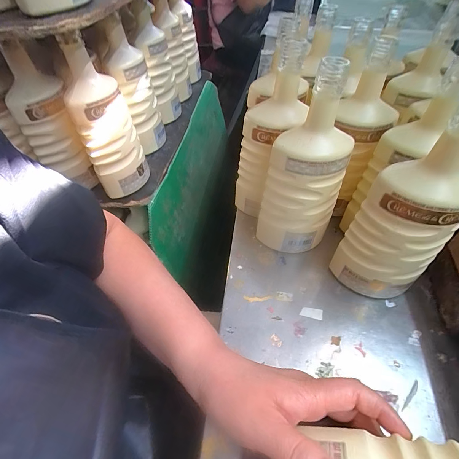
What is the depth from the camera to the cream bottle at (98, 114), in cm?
44.1
